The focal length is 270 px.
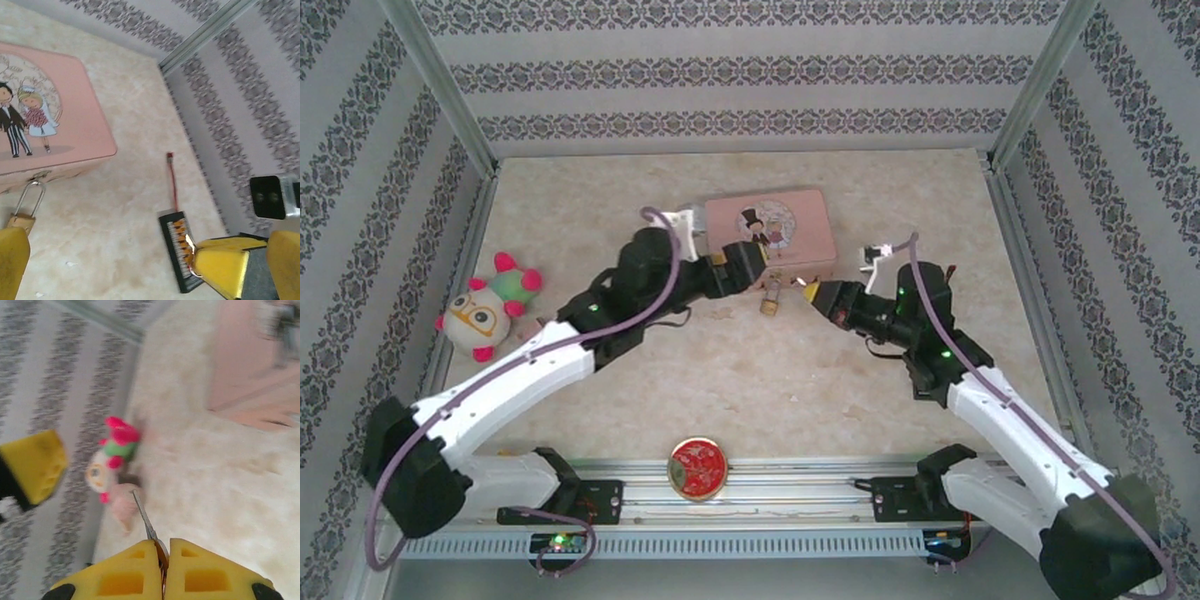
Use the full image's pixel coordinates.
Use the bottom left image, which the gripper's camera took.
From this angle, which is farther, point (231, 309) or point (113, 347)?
point (113, 347)

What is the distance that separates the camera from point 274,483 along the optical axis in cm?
30.0

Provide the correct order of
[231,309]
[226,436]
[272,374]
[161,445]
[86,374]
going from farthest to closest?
[86,374] > [161,445] > [226,436] > [231,309] > [272,374]

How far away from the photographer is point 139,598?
5.8 cm

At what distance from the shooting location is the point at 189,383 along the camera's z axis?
0.524 m

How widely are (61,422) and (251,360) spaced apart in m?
0.623

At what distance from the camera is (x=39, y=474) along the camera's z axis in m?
0.215

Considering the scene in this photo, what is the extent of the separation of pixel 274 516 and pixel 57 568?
2.161 feet

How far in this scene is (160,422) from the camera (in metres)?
0.592

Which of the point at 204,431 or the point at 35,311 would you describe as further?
the point at 35,311

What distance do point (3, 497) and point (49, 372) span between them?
0.618 meters

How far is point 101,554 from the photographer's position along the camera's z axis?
68.7cm

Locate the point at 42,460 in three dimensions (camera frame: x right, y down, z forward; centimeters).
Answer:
(-8.4, 0.8, 21.2)

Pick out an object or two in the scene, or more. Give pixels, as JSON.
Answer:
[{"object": "key", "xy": [147, 522]}]

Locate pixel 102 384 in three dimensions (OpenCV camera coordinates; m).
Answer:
(-0.145, -0.202, 0.836)

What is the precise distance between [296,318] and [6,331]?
0.733 m

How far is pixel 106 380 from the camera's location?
0.841 meters

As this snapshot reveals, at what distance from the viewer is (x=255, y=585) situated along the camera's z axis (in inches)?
2.43
